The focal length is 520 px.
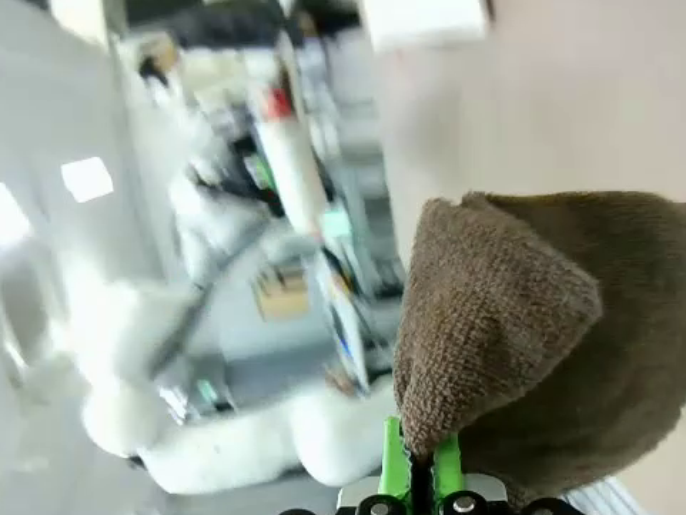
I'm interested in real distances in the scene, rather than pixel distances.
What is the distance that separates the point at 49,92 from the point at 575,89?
4146mm

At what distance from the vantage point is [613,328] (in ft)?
0.44

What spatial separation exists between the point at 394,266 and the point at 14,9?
10.699 feet

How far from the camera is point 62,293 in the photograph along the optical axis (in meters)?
3.11

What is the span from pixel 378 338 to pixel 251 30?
1.53m

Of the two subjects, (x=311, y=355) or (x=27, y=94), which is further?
(x=311, y=355)

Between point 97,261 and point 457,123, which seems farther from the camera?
point 97,261

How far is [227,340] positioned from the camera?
5.34 metres

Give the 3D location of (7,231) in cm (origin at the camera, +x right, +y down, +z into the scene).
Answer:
(-191.5, -18.1, 256.0)

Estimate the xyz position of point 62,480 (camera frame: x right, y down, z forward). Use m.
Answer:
(-1.574, 1.229, 2.432)

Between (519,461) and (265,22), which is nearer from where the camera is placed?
(519,461)

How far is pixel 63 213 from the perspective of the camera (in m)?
3.41

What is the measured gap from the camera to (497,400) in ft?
0.38

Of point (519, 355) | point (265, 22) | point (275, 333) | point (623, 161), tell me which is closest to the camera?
point (519, 355)

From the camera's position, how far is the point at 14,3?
2.96m

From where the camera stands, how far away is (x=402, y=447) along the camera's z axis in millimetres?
122

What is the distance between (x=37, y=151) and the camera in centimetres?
312.6

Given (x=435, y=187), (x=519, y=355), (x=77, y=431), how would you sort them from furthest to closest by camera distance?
(x=77, y=431) → (x=435, y=187) → (x=519, y=355)

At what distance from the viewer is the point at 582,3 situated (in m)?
0.29

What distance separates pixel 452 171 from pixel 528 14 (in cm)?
26.0

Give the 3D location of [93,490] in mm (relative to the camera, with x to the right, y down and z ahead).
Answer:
(-1551, 1430, 2750)

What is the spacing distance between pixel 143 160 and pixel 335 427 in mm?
4815

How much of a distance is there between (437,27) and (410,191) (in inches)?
14.87
